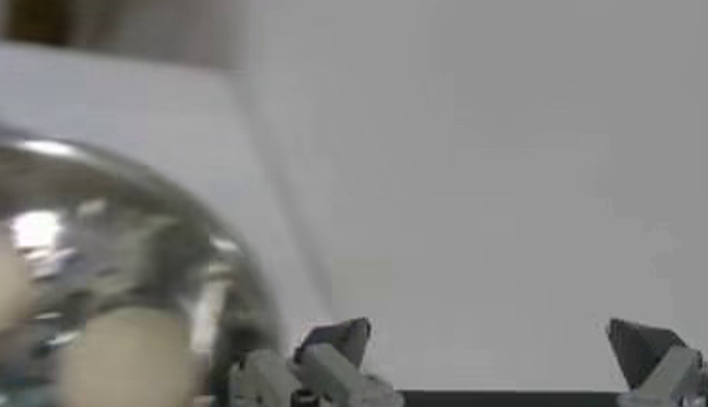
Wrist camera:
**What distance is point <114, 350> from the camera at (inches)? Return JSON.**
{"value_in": 15.1}

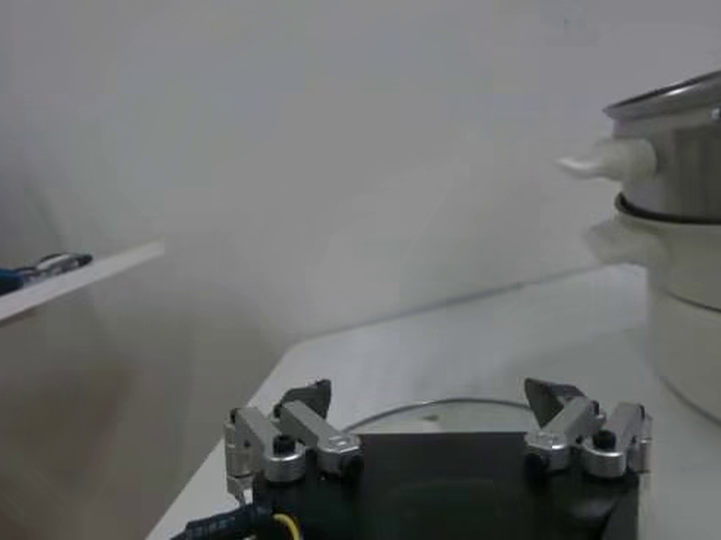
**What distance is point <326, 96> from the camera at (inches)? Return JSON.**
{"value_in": 26.4}

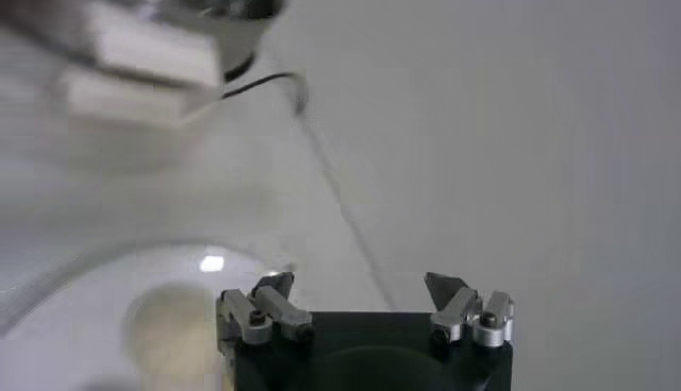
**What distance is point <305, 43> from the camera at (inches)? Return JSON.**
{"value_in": 23.6}

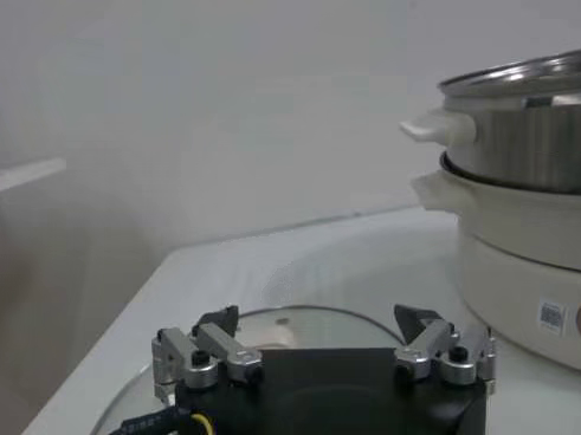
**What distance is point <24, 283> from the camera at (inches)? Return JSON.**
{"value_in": 31.4}

